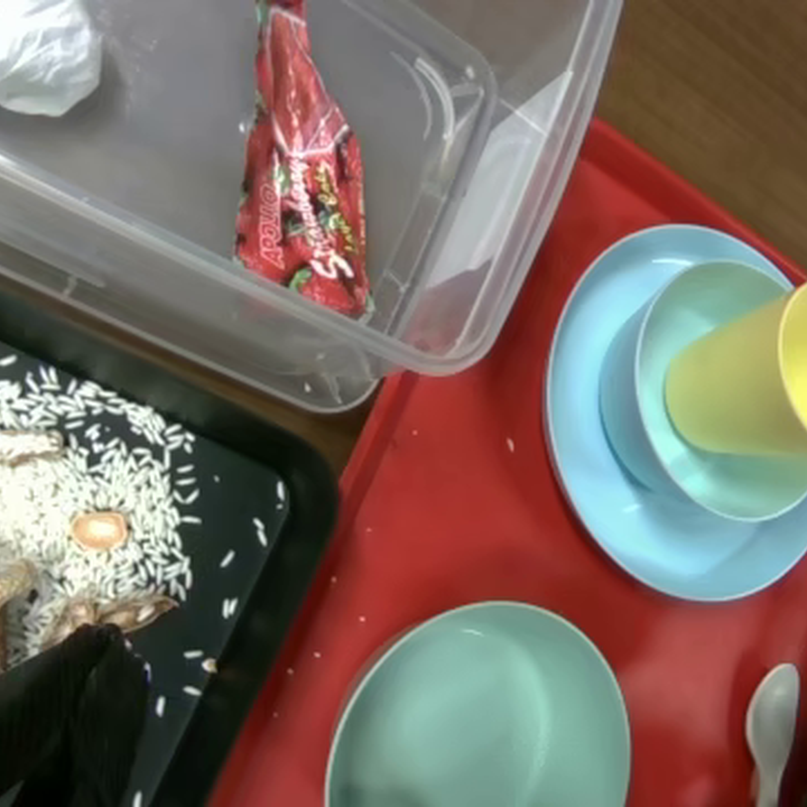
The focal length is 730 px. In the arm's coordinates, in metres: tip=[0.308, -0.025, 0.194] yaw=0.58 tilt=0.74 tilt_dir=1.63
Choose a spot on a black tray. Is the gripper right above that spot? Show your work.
Black tray: at (249, 456)
Spot straight below the gripper: (263, 571)
Gap right in the image: about -0.008 m
Gap up in the image: about 0.044 m
Image right, in the arm's axes = (cos(yaw), sin(yaw)) = (cos(0.58), sin(0.58)) = (0.836, 0.548)
Image up, in the arm's axes = (-sin(yaw), cos(yaw)) = (-0.548, 0.836)
Move = gap right * image right + gap up * image up = -0.008 * (0.836, 0.548) + 0.044 * (-0.548, 0.836) = (-0.031, 0.032) m
Goal = tip + move = (0.308, -0.025) + (-0.031, 0.032) = (0.277, 0.007) m
Distance to move = sqrt((-0.031)^2 + 0.032^2) = 0.045 m
Lined up (within 0.02 m)? 0.045 >= 0.02, so no
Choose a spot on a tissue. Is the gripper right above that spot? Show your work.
Tissue: at (25, 59)
Spot straight below the gripper: (263, 571)
Gap right in the image: about -0.093 m
Gap up in the image: about 0.170 m
Image right, in the arm's axes = (cos(yaw), sin(yaw)) = (cos(0.58), sin(0.58)) = (0.836, 0.548)
Image up, in the arm's axes = (-sin(yaw), cos(yaw)) = (-0.548, 0.836)
Move = gap right * image right + gap up * image up = -0.093 * (0.836, 0.548) + 0.170 * (-0.548, 0.836) = (-0.171, 0.091) m
Goal = tip + move = (0.308, -0.025) + (-0.171, 0.091) = (0.137, 0.066) m
Distance to move = sqrt((-0.171)^2 + 0.091^2) = 0.194 m
Lined up (within 0.02 m)? 0.194 >= 0.02, so no
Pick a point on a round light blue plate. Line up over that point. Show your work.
Round light blue plate: at (707, 559)
Spot straight below the gripper: (263, 571)
Gap right in the image: about 0.215 m
Gap up in the image: about 0.004 m
Image right, in the arm's axes = (cos(yaw), sin(yaw)) = (cos(0.58), sin(0.58)) = (0.836, 0.548)
Image up, in the arm's axes = (-sin(yaw), cos(yaw)) = (-0.548, 0.836)
Move = gap right * image right + gap up * image up = 0.215 * (0.836, 0.548) + 0.004 * (-0.548, 0.836) = (0.178, 0.121) m
Goal = tip + move = (0.308, -0.025) + (0.178, 0.121) = (0.486, 0.096) m
Distance to move = sqrt(0.178^2 + 0.121^2) = 0.215 m
Lined up before the move (within 0.02 m)? 0.215 >= 0.02, so no
